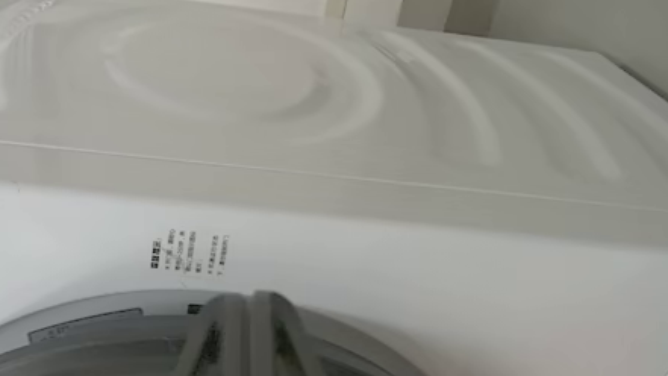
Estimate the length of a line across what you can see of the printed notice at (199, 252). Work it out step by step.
Actual span ≈ 5.3 cm
Opposite edges: (149, 252), (229, 252)
Apparent span = 229 - 149 = 80 px
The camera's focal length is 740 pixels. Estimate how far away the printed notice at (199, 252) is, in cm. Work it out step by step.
Depth = focal length · actual span / apparent span = 740 · 5.3 / 80 = 49.0 cm
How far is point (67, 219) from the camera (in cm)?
48.1
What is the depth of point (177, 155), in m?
0.520
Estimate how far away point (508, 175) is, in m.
0.546
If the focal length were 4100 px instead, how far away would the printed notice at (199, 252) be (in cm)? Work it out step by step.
Depth = focal length · actual span / apparent span = 4100 · 5.3 / 80 = 271.6 cm
